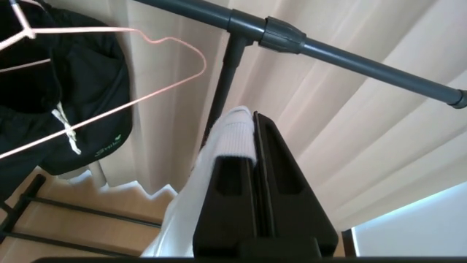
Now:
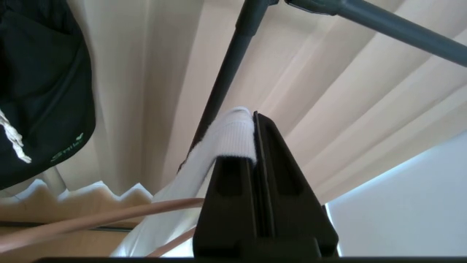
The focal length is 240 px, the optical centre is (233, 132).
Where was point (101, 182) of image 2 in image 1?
[136, 181]
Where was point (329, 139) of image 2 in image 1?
[347, 161]
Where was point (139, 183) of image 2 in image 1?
[168, 185]
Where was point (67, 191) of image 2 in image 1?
[107, 185]
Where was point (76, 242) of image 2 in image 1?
[110, 230]
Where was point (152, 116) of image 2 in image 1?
[180, 125]
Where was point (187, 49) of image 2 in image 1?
[208, 70]
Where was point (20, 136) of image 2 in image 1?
[74, 133]
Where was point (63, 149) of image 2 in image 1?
[105, 146]
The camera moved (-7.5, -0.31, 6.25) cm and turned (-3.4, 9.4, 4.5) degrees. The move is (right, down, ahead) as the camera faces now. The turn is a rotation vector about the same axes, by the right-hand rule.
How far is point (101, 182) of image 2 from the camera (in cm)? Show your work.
Match in image 1: (136, 181)
Lens distortion: small
Corrected for the turn = (136, 181) rotated by (3.4, -9.4, -4.5) degrees = (92, 179)
Disparity in x = 92 - 101 = -9 px, too small to triangulate
Depth by eye ≈ 113.5 cm
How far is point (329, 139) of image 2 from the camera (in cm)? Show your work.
Match in image 1: (347, 161)
Lens distortion: small
Corrected for the turn = (347, 161) rotated by (3.4, -9.4, -4.5) degrees = (303, 138)
Disparity in x = 303 - 329 = -26 px
Pixels from centre = 303 - 233 = 70 px
Depth = (focal length · move right - pixels from centre · move ahead) / disparity = (240 · (-7.5) - 70 · 6.25) / (-26) = (-1800 - 437.5) / (-26) = -2237.5 / (-26) = 86.1 cm
